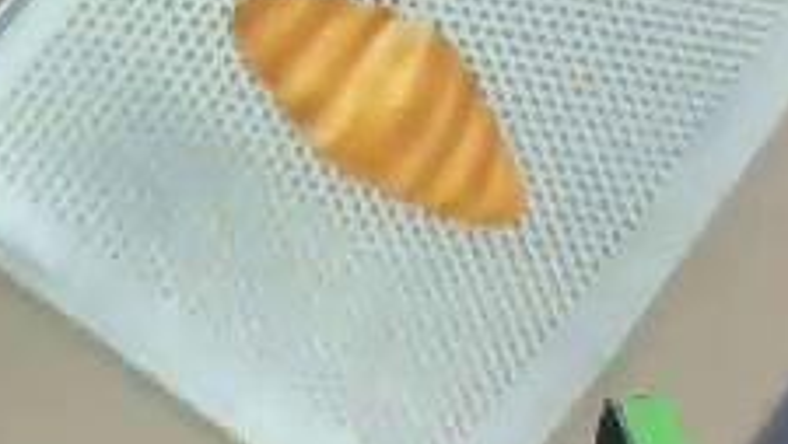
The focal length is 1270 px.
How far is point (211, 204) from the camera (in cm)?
54.1
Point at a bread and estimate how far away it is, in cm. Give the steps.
Location: (369, 85)
Edge pixels: (330, 162), (449, 43)
Apparent size = √((449 - 330)² + (162 - 43)²) = 168 px
Physical size ≈ 6.8 cm
Depth = focal length × physical size / apparent size = 1270 × 6.8 / 168 = 51.4 cm
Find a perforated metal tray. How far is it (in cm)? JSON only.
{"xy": [386, 351], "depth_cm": 54.6}
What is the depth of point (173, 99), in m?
0.539
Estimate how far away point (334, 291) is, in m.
0.545
